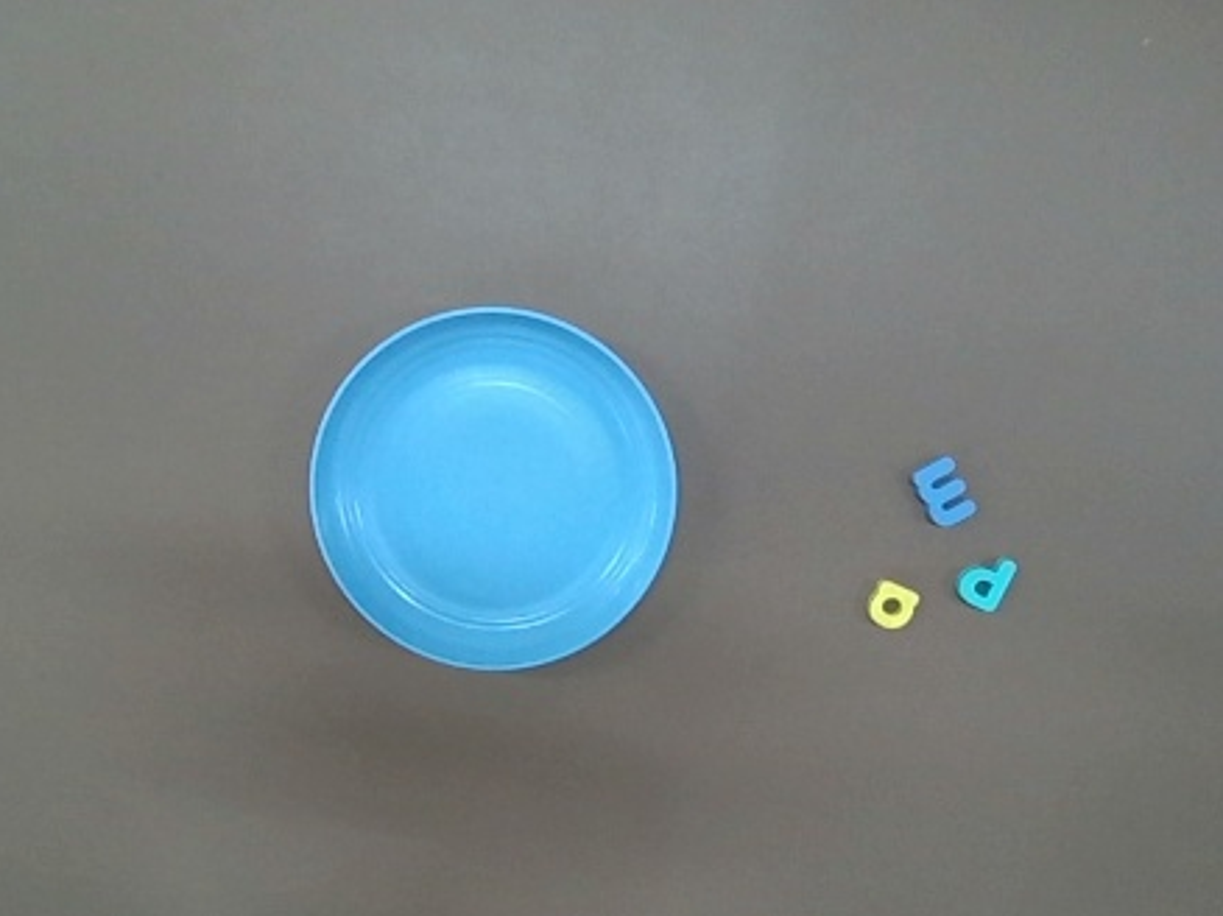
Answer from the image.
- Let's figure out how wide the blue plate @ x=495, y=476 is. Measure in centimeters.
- 19.6 centimeters wide.
